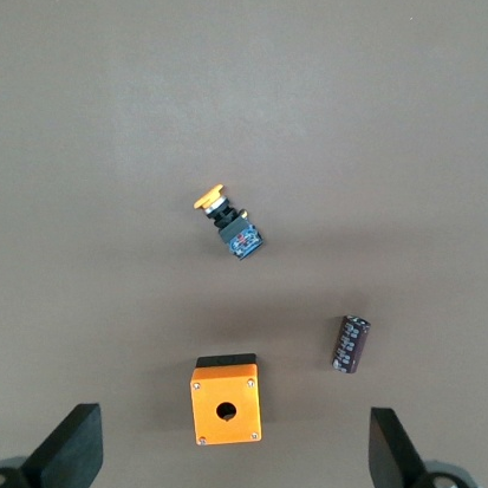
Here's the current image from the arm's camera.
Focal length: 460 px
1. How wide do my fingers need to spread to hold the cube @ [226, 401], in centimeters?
7.4 centimeters
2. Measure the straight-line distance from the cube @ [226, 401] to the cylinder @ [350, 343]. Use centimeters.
15.4 centimeters
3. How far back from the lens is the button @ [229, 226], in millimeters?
493 millimeters
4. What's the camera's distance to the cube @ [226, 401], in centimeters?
49.4 centimeters
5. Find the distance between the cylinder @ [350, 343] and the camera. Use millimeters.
527 millimeters
